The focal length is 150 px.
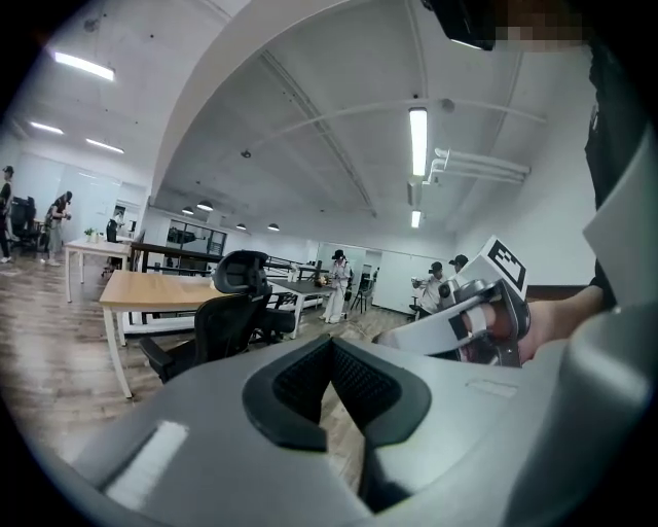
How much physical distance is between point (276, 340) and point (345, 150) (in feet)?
11.509

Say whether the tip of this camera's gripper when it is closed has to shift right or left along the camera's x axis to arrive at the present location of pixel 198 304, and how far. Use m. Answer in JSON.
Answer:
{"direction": "left", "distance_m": 0.941}

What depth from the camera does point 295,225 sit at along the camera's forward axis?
6.305m

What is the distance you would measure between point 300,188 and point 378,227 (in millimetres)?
3237

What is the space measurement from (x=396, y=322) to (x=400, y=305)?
125.4 centimetres

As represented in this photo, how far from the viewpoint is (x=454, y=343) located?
0.320 ft

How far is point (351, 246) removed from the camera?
5910 mm

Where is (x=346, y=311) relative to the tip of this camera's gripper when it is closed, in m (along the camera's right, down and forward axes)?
(0.549, 1.405, 4.231)

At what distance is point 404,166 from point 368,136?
1.073 m

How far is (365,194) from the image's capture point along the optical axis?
424.0cm

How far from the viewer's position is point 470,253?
3114mm

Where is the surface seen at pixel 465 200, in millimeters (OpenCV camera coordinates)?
(3069, -1358, 2661)

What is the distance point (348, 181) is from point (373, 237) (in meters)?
2.578

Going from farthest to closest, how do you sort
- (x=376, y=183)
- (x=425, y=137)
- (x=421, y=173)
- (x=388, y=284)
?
1. (x=388, y=284)
2. (x=376, y=183)
3. (x=421, y=173)
4. (x=425, y=137)

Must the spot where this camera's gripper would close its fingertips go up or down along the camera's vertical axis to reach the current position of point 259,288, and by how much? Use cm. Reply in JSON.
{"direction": "down", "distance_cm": 7.0}

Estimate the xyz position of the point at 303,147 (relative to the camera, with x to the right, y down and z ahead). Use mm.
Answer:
(-511, -2430, 2877)

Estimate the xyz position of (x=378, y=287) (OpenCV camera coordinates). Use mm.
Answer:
(1909, 999, 5582)

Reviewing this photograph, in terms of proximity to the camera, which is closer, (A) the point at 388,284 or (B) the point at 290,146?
(B) the point at 290,146

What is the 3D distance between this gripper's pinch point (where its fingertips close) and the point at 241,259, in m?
0.640

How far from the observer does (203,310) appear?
435 millimetres

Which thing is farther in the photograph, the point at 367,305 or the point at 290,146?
the point at 367,305

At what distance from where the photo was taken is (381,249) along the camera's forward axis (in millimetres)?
5663

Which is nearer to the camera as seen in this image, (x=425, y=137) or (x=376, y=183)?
(x=425, y=137)

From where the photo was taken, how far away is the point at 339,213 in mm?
6122

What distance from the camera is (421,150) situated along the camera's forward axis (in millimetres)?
1592

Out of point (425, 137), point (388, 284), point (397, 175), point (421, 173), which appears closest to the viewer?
point (425, 137)

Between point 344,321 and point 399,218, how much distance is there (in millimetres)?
4296
